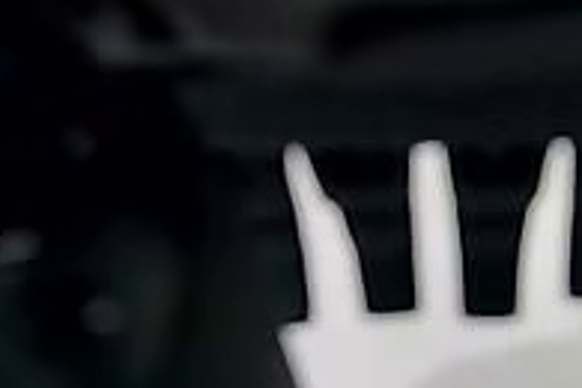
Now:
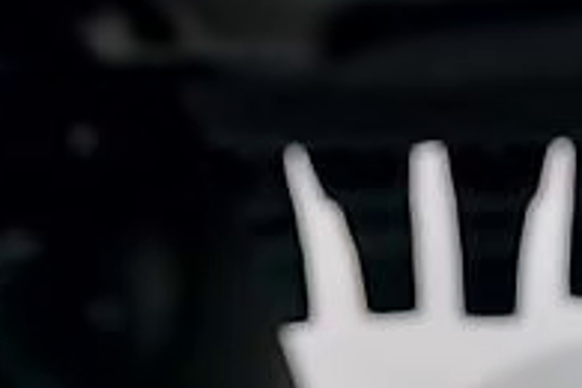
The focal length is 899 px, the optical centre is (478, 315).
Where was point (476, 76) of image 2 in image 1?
on the gripper
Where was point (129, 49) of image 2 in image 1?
on the gripper
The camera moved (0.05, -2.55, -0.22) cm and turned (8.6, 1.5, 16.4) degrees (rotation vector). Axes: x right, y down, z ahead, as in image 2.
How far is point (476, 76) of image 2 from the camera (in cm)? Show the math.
In image 1: it moves with the camera, so can't triangulate
Depth: about 6.2 cm
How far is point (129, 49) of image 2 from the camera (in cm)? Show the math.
In image 1: it moves with the camera, so can't triangulate
Depth: about 5.6 cm
